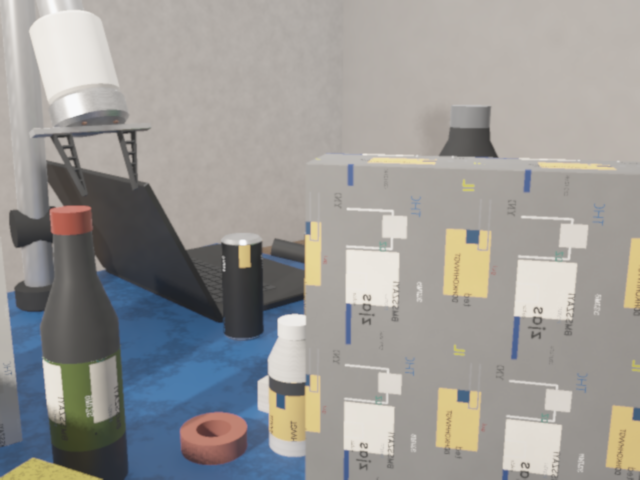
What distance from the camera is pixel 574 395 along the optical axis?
0.363 metres

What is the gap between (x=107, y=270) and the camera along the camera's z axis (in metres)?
1.176

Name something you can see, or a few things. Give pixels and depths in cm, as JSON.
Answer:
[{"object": "bottle", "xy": [82, 356], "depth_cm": 52.0}]

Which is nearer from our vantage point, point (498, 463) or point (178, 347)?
point (498, 463)

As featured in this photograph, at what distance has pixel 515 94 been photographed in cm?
335.7

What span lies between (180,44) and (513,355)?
11.312 feet

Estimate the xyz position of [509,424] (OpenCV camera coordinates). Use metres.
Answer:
(0.106, 0.103, 0.375)

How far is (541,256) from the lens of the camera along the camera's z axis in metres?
0.351

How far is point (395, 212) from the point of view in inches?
14.29

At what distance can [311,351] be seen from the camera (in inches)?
15.46

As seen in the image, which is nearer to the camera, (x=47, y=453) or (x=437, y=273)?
(x=437, y=273)

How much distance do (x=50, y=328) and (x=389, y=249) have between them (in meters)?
0.294

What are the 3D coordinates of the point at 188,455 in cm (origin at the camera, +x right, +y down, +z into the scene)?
(-11.7, 19.1, 59.5)

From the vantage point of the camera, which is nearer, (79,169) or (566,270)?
(566,270)

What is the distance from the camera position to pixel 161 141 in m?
3.556

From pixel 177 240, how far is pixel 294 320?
12.49 inches

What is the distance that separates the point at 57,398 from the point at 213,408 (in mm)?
196

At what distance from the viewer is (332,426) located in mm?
400
